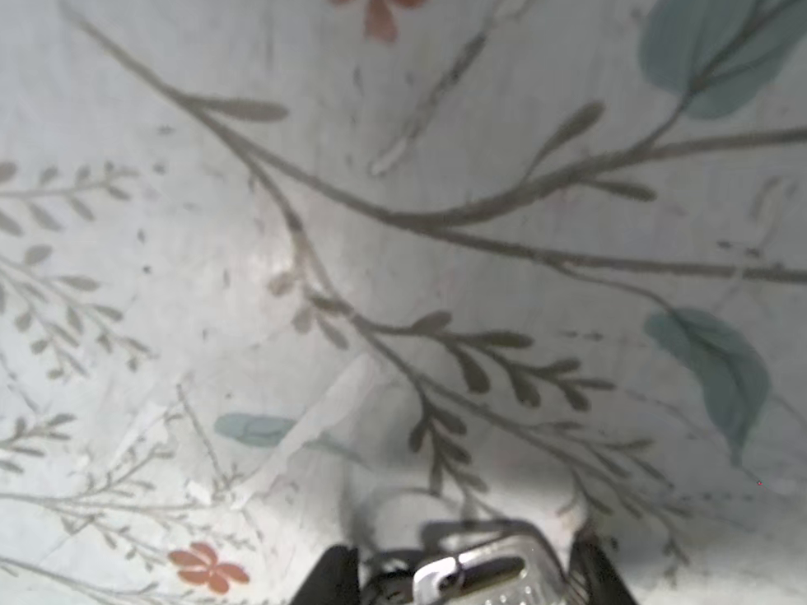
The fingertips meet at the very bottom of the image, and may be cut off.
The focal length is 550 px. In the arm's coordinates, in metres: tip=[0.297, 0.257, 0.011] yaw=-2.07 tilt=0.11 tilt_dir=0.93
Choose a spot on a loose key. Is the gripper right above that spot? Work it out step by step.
Loose key: pixel (488, 602)
Spot straight below the gripper: (458, 568)
Gap right in the picture ≈ 0.006 m
Gap up in the picture ≈ -0.006 m
Picture right, in the arm's axes = (cos(yaw), sin(yaw)) = (cos(-2.07), sin(-2.07)) = (-0.479, -0.878)
Picture up, in the arm's axes = (-sin(yaw), cos(yaw)) = (0.878, -0.479)
Move = gap right × picture right + gap up × picture up = 0.006 × (-0.479, -0.878) + (-0.006) × (0.878, -0.479) = (-0.008, -0.002) m
New position = tip + move = (0.297, 0.257) + (-0.008, -0.002) = (0.289, 0.255) m
Length of the move = √((-0.008)² + (-0.002)²) = 0.008 m
Lined up (within 0.02 m)? 0.008 < 0.02, so yes
